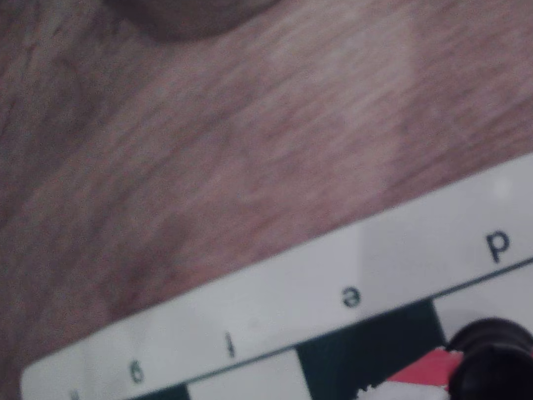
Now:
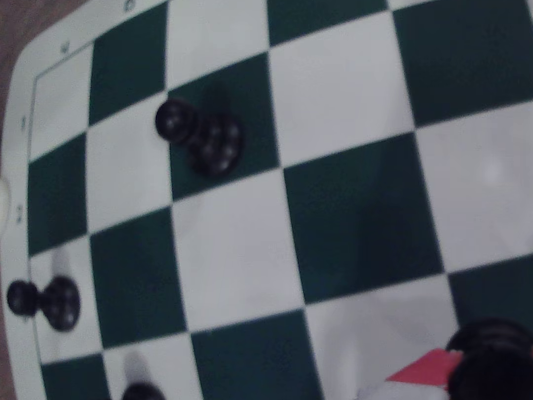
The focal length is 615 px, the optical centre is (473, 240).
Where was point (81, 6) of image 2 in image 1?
[70, 340]
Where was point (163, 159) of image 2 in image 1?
out of view
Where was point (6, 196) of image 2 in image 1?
out of view
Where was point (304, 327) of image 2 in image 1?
out of view
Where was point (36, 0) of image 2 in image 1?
[12, 294]
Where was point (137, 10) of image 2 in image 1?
[145, 380]
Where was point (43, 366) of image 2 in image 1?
out of view
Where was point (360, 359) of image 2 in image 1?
out of view
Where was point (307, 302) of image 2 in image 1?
out of view
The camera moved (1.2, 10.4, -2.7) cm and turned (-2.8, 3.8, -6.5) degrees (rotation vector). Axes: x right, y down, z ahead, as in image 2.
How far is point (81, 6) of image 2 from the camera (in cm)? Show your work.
Same point in image 1: (70, 340)
Lens distortion: too large to triangulate
Depth by eye ≈ 17.5 cm
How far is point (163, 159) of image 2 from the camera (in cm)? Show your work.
Same point in image 1: out of view, so can't triangulate
Depth by eye ≈ 15.9 cm
